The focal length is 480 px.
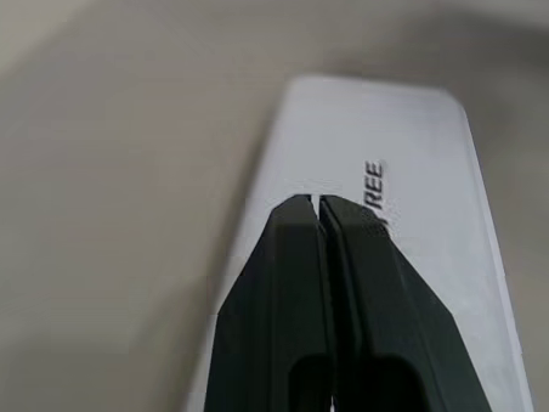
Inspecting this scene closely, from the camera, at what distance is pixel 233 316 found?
6.7cm

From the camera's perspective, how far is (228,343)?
0.064 metres

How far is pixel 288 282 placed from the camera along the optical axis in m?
0.066

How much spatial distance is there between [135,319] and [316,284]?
4.06 inches

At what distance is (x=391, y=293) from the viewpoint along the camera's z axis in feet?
0.214

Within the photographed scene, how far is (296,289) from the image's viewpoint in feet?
0.215

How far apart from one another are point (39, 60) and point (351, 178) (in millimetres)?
215

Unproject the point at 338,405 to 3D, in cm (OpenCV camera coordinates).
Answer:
(0.9, 2.8, 6.9)

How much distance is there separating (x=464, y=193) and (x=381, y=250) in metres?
0.107

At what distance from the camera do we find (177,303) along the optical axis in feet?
0.518

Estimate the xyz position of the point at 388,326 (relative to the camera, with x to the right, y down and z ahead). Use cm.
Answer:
(1.4, 1.5, 6.1)

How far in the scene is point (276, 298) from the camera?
2.53 inches

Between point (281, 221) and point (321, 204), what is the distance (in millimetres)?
13

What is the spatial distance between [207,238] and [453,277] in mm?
84

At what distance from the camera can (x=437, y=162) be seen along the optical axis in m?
0.176

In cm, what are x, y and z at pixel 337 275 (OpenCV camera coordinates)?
(0.9, 1.0, 7.1)

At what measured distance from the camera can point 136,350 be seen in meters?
0.145
